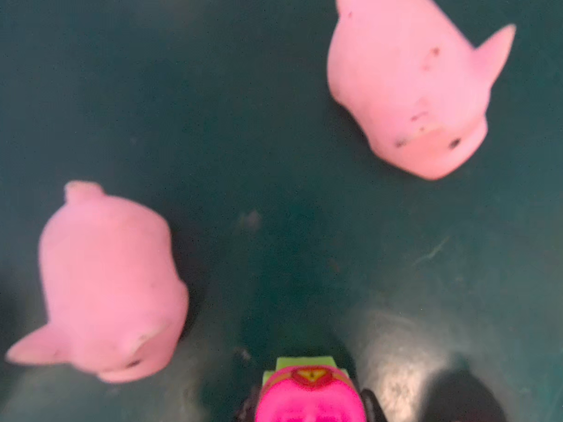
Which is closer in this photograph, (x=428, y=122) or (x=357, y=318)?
(x=428, y=122)

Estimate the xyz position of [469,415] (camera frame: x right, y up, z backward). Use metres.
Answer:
(0.061, -0.062, -0.094)

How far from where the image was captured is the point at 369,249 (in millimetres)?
96

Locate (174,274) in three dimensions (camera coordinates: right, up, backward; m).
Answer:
(-0.029, -0.017, -0.086)

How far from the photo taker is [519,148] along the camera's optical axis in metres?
0.094

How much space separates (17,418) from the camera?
3.98 inches

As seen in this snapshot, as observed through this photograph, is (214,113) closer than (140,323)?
No

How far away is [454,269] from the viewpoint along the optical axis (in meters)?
0.094

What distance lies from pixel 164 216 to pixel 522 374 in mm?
124

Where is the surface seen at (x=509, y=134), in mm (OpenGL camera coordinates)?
(71, 22, -94)

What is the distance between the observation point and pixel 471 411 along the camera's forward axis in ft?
0.307

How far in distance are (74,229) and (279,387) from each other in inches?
2.34

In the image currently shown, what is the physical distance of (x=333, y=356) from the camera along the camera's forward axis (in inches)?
3.77

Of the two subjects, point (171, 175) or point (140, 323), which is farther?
point (171, 175)

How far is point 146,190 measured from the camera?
99 mm

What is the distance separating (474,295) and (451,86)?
61 mm

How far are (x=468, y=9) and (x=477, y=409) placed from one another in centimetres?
11.7

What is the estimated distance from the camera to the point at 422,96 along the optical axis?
72 mm

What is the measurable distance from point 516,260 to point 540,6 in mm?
73

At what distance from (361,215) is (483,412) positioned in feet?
0.236

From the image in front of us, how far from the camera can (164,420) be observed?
9.9 cm
